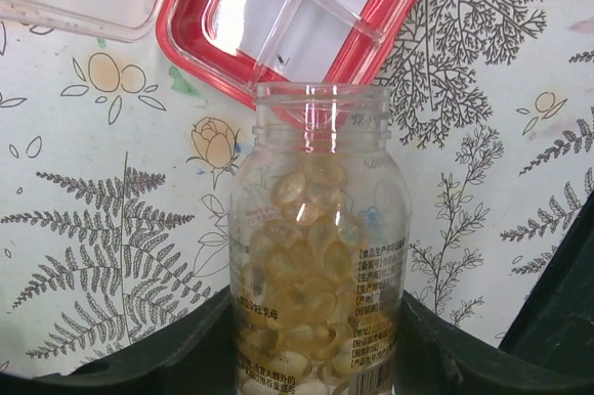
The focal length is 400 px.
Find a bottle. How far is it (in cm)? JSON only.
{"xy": [320, 214], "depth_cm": 9.5}
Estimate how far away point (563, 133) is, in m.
0.155
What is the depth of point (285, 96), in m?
0.094
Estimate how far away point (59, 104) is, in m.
0.144
